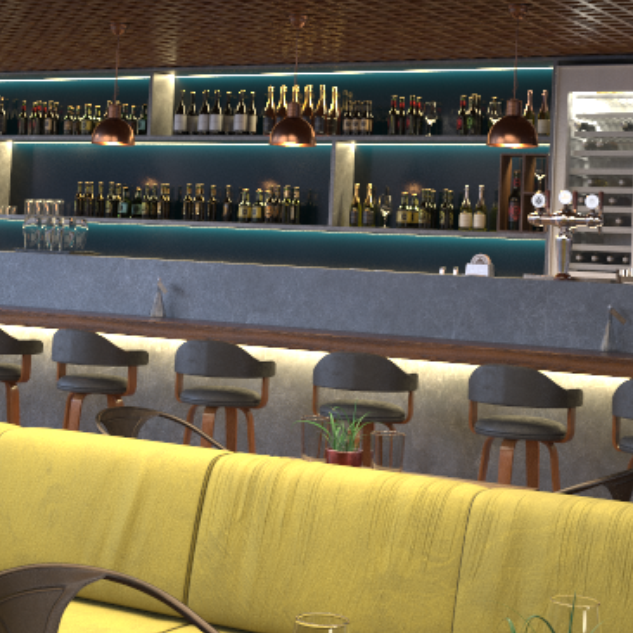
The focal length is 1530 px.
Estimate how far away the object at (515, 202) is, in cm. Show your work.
Opposite edges: (515, 173), (513, 231)
Real size ≈ 34.6 cm
Size in the image = √((515 − 513)² + (231 − 173)²) = 58 px
Depth = focal length × real size / size in the image = 1530 × 34.6 / 58 = 912.7 cm
